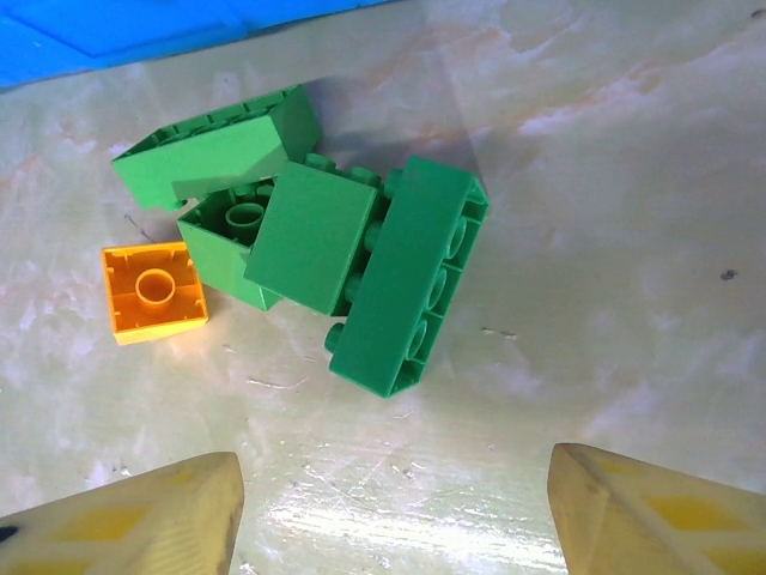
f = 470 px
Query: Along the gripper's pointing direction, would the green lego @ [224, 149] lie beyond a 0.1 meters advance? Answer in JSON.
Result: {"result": false}
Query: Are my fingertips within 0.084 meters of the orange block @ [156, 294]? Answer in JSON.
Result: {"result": false}
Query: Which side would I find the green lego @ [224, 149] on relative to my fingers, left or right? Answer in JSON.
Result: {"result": "left"}
